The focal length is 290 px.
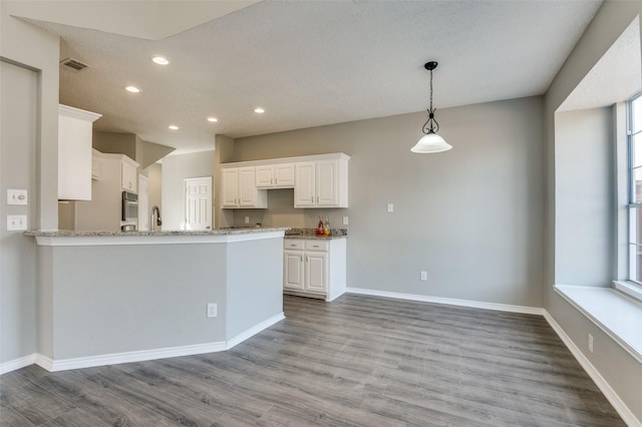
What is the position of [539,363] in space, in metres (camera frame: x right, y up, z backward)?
(1.80, -1.24, -2.42)

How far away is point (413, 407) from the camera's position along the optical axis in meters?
1.87

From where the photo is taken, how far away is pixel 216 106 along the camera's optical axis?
404cm

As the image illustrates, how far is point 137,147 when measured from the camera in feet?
18.2

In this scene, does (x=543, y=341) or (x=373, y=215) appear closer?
(x=543, y=341)

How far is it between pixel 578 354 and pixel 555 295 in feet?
2.76

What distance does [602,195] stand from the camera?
292 centimetres

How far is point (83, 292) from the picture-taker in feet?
7.57

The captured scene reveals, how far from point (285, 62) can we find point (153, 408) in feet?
9.74

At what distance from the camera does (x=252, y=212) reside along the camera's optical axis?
552 cm

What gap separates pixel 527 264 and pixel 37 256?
5.05m

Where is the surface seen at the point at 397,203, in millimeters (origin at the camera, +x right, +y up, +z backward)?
(1143, 142, -4375)

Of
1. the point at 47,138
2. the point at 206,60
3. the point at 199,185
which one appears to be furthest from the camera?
the point at 199,185

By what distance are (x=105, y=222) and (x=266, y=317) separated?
316cm

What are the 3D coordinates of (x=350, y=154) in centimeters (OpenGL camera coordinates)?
(47, 94, -470)

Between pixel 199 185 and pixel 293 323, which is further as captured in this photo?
pixel 199 185

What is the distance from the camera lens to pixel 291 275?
14.7 feet

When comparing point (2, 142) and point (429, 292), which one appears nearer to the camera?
point (2, 142)

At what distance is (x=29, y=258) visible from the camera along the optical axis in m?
2.35

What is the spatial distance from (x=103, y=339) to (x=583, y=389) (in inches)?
142

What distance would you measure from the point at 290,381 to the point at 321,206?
114 inches

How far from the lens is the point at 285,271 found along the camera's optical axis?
4543mm

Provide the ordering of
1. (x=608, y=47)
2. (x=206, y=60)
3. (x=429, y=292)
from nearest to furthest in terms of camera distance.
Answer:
(x=608, y=47)
(x=206, y=60)
(x=429, y=292)
